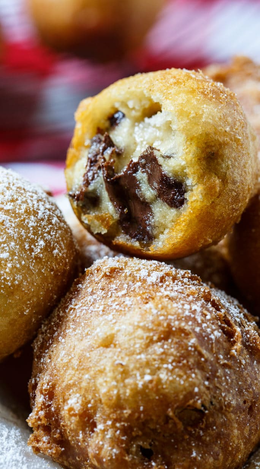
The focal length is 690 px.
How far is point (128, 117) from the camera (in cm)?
16.1
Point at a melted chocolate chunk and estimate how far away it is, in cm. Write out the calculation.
Position in the image: (129, 200)
Edges: (112, 161), (145, 242)
Apparent size = sqrt((145 - 112)**2 + (242 - 161)**2) = 87 px
Real size ~ 2.0 cm
Distance = focal length * real size / apparent size = 690 * 2.0 / 87 = 15.9 cm
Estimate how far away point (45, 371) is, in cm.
14.5
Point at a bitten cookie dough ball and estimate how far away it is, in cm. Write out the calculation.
Position in the image: (161, 163)
Edges: (78, 216), (243, 112)
Apparent size = sqrt((243 - 78)**2 + (216 - 112)**2) = 195 px
Real size ~ 4.3 cm
Distance = focal length * real size / apparent size = 690 * 4.3 / 195 = 15.2 cm
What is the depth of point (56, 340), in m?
0.15
